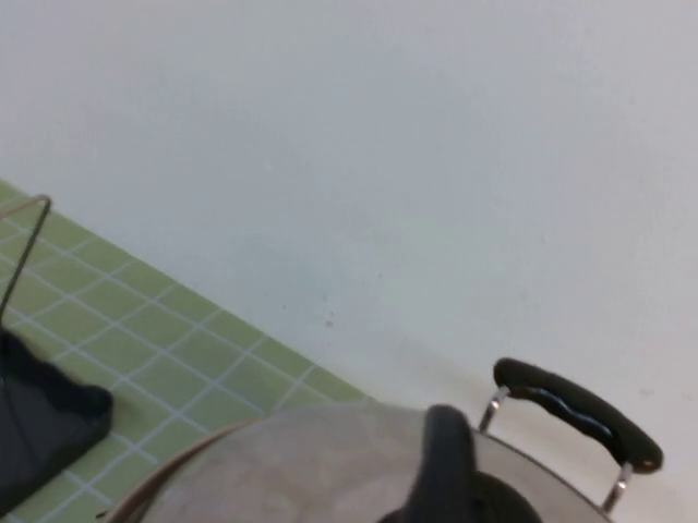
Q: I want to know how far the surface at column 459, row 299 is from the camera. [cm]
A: 44 centimeters
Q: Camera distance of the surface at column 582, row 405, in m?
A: 0.31 meters
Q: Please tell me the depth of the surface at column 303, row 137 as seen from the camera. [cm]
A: 45 centimeters
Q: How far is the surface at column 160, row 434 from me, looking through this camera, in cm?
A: 45 centimeters
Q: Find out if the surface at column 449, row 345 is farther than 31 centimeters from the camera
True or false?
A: true
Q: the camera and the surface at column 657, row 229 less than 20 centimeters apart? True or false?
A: false
